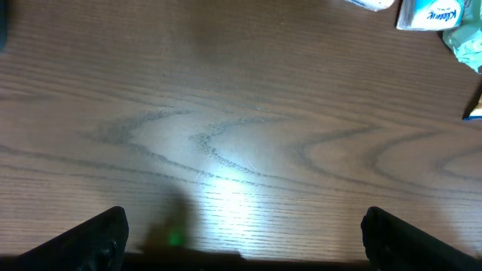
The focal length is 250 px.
State the up/down offset of the teal packet at pixel x=462, y=38 from the gripper's pointing line in the end effector's frame. Answer in a sentence. -> In the end effector frame, the vertical misalignment between the approach axis and the teal packet at pixel x=462, y=38 is 54 mm up.
Say whether the arm needs to shift left or right to align with the teal packet at pixel x=462, y=38. Answer in a sentence. -> Relative to the gripper, the teal packet at pixel x=462, y=38 is on the right.
how far do the fingers have to go forward to get to the teal packet at pixel x=462, y=38
Answer in a sentence. -> The along-axis distance from the fingertips to the teal packet at pixel x=462, y=38 works out to 181 mm.
